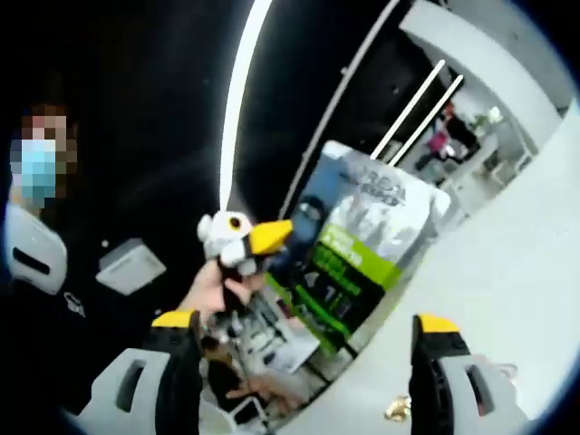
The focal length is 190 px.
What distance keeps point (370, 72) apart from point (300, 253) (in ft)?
10.835

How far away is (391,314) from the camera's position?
666 mm

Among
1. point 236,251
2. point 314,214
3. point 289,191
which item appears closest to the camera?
point 314,214

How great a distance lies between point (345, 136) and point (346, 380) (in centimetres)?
361.1

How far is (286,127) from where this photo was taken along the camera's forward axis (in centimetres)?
252.2

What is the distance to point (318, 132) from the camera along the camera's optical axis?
2727 millimetres

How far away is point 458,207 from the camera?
4.474ft

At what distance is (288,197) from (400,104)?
3.431 metres

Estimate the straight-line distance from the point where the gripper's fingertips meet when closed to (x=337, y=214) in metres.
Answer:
0.074

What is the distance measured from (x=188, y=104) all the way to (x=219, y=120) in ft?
1.475

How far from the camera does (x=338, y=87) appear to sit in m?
2.158

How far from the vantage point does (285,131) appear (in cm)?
258.6

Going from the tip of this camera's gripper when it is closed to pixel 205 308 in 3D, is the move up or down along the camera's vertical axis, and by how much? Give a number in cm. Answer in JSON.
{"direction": "down", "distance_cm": 7.7}

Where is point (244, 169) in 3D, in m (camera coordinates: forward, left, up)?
(2.686, 0.848, 0.860)

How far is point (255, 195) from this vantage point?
3.356 metres

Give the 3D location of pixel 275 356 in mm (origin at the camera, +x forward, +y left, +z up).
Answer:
(776, 127, -625)

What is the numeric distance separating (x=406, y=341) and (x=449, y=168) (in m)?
4.195

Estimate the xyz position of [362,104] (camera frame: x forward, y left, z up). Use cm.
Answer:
(272.2, -106.8, 213.7)

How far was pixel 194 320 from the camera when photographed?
89 millimetres

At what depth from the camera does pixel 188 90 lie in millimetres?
1247

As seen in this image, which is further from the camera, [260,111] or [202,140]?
[260,111]

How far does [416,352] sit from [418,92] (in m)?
5.147

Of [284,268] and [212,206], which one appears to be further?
[212,206]

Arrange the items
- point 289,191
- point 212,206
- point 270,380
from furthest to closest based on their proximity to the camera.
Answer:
point 289,191 → point 212,206 → point 270,380

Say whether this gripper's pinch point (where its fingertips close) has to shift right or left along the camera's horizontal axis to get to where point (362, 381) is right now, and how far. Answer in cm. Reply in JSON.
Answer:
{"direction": "right", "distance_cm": 16.0}

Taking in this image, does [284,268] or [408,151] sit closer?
[284,268]

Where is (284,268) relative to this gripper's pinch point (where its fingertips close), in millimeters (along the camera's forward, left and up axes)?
(62, 29, 14)
